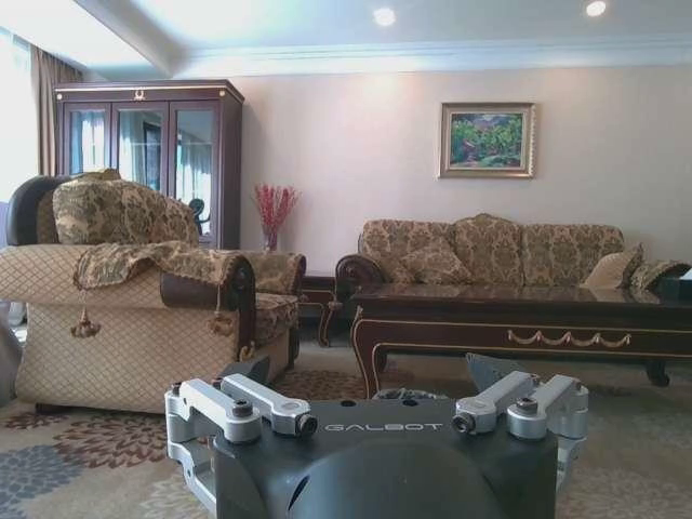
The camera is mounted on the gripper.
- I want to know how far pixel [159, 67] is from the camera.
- About 3.77m from the camera.
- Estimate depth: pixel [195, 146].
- About 3.55m from the camera.
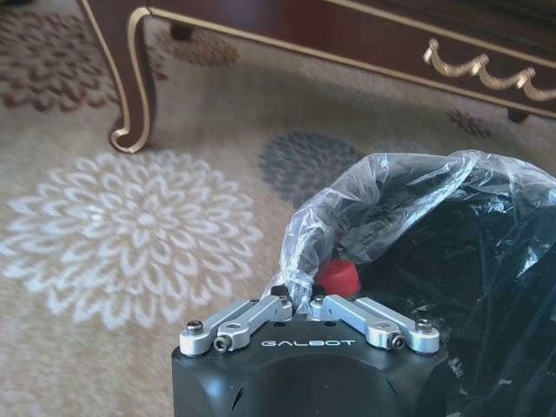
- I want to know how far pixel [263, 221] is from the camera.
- About 0.74m from the camera.
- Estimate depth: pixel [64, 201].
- About 0.64m from the camera.
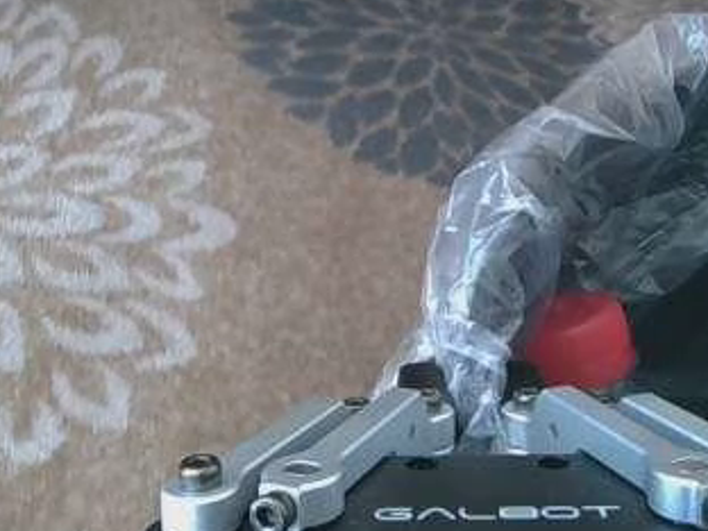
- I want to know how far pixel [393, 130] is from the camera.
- About 0.73m from the camera.
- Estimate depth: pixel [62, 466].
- About 0.52m from the camera.
